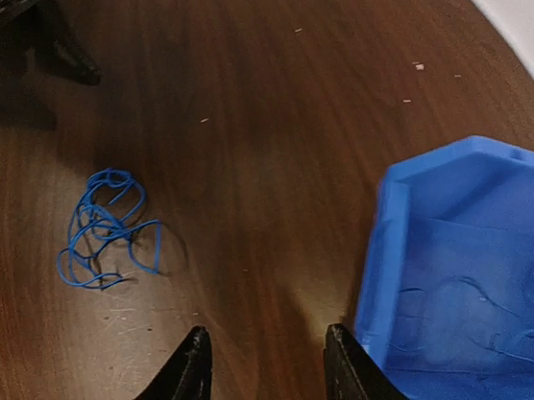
How much further along its pointing direction must the tool tip go to reach the level of the blue bin at (462, 313)? [inches] Answer in a sentence.
The approach depth from the fingertips to the blue bin at (462, 313) is about 3.4in.
